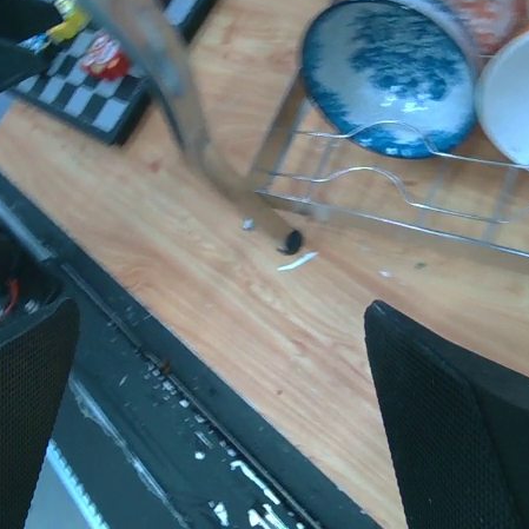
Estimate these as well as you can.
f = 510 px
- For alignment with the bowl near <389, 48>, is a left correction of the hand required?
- nope
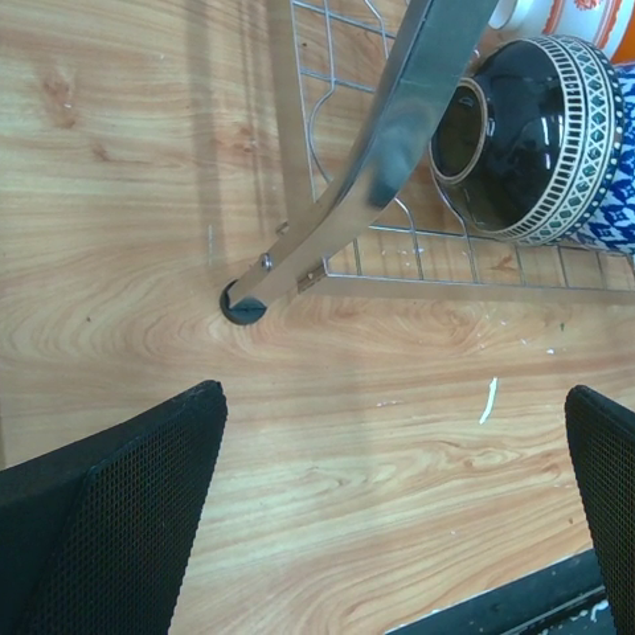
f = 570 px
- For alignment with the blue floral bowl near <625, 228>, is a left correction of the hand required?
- nope
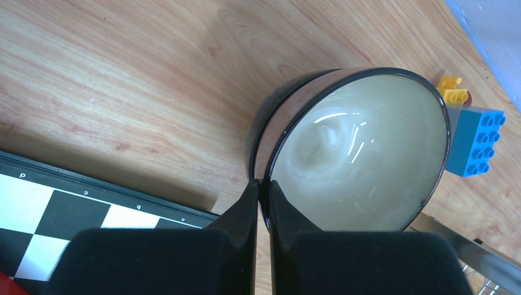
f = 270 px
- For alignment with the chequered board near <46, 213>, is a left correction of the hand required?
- yep
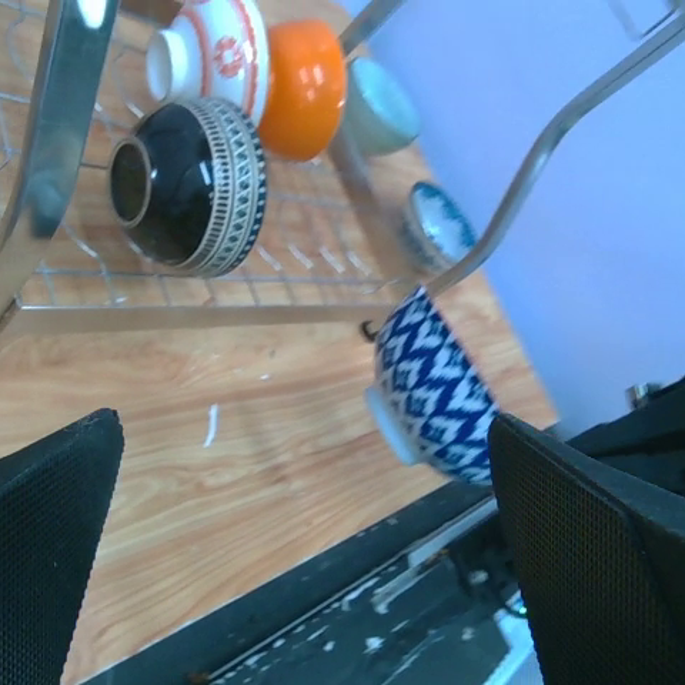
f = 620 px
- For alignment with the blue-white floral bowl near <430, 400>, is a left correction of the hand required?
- nope
